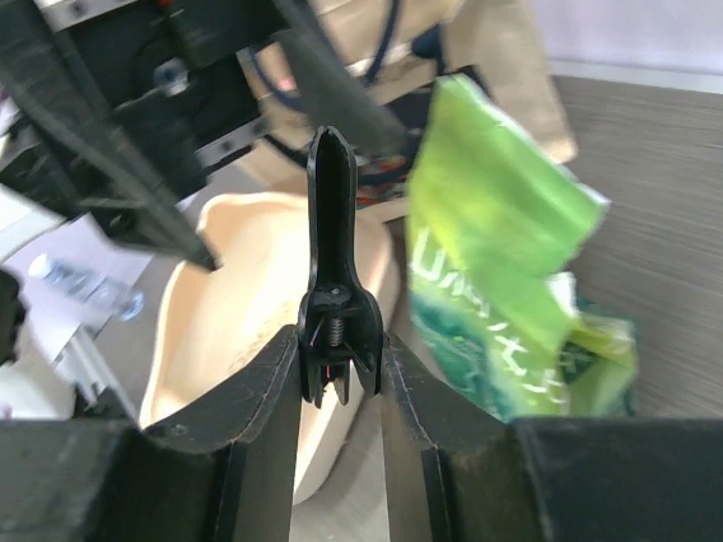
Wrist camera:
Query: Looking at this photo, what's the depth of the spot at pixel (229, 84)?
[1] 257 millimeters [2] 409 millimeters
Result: [1] 257 millimeters
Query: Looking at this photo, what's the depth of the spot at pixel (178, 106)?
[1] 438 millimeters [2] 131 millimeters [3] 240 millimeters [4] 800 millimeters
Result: [3] 240 millimeters
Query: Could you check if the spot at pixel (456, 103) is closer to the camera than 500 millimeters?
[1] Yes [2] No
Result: [1] Yes
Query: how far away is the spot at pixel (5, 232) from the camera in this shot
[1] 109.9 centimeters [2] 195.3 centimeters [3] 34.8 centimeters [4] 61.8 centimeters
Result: [3] 34.8 centimeters
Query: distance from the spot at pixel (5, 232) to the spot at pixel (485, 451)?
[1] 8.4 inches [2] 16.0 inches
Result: [2] 16.0 inches
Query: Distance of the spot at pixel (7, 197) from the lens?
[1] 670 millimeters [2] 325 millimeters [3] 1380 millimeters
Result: [2] 325 millimeters
